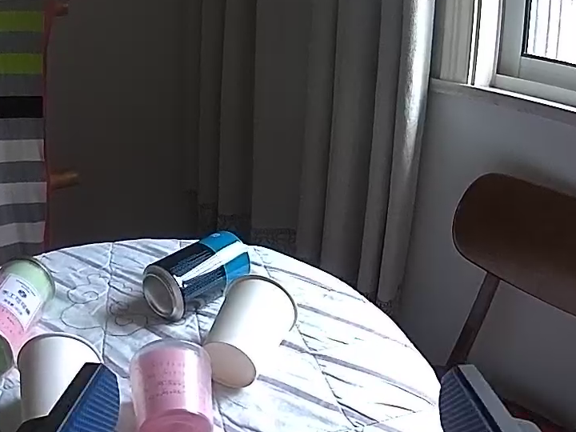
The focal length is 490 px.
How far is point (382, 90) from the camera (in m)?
0.90
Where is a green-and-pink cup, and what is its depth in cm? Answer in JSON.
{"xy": [2, 318], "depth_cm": 38.2}
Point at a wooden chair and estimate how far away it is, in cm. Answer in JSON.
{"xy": [569, 256], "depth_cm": 69.4}
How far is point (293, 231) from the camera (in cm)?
127.0
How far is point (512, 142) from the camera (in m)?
0.83
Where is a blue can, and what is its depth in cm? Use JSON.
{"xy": [196, 274], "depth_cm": 49.7}
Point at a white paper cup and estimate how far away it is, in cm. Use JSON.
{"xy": [47, 366], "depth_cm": 32.7}
